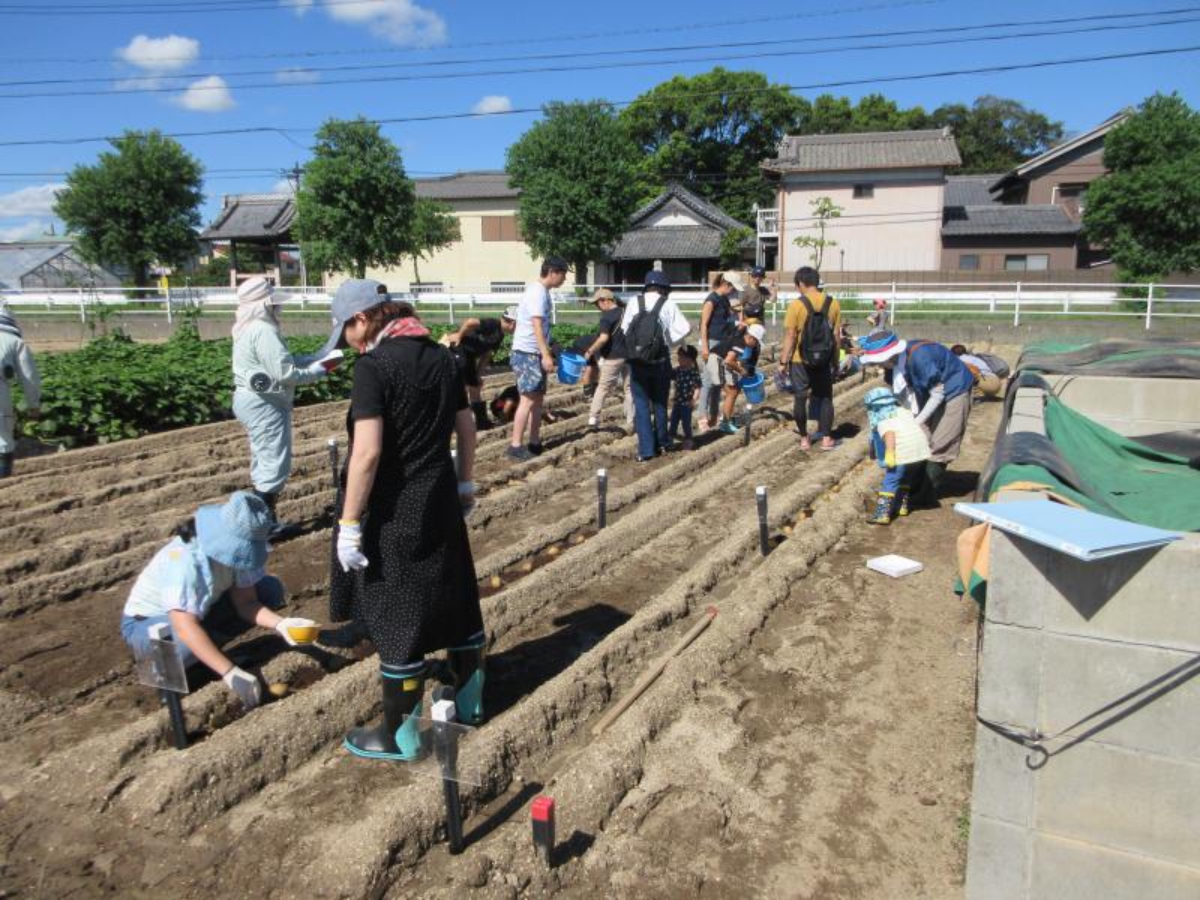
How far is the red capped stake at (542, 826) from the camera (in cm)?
246.7
